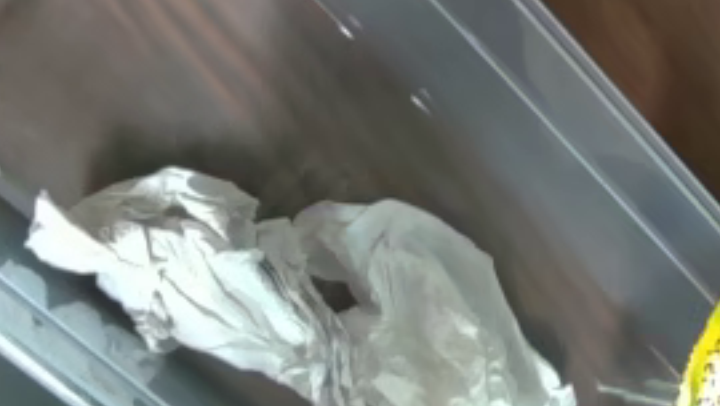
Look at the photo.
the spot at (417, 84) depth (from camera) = 12 inches.
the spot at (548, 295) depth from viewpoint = 12 inches.
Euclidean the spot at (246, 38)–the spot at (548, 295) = 5 inches.
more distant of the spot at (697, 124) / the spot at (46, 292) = The spot at (697, 124).
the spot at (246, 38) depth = 11 inches.
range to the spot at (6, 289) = 8 inches.
